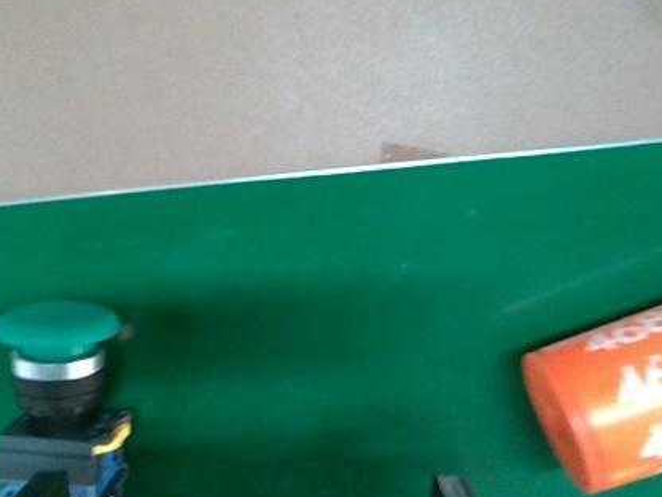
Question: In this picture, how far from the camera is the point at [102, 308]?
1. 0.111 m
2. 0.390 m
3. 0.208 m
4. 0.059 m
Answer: 3

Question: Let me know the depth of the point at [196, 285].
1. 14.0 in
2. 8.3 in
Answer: 2

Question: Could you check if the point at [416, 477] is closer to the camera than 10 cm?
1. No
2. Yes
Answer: 1

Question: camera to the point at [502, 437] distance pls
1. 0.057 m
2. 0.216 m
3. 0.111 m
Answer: 2

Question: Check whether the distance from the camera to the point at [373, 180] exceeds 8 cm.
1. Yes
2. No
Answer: 1

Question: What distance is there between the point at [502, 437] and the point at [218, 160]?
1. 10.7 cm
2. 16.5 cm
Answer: 2

